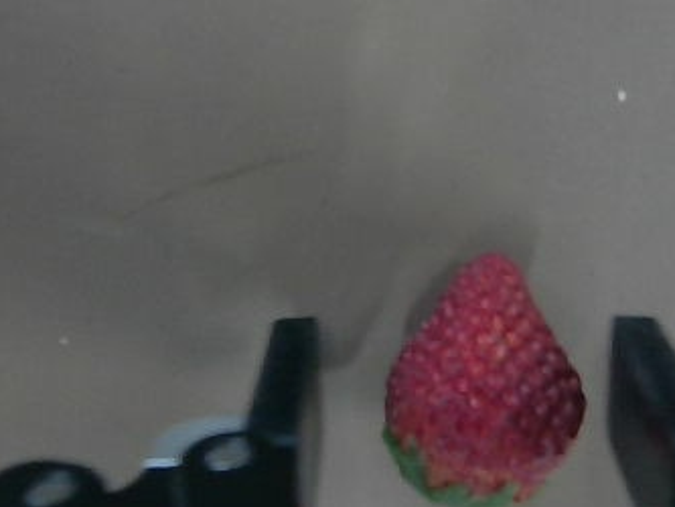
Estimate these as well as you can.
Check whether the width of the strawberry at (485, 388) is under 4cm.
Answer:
yes
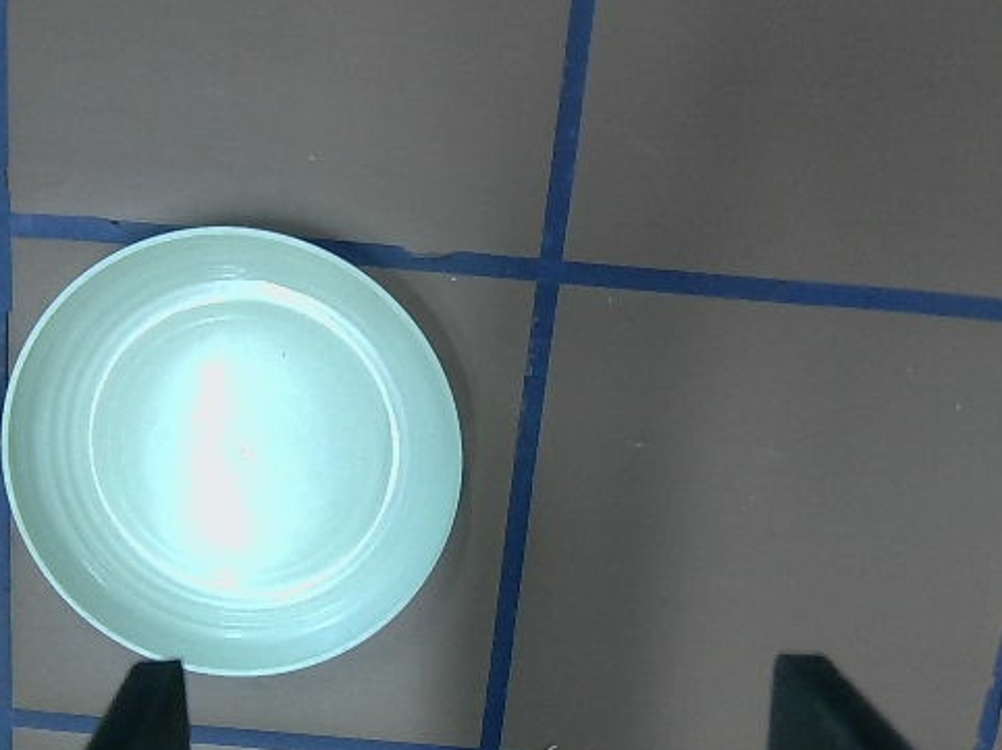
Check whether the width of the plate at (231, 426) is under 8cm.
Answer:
no
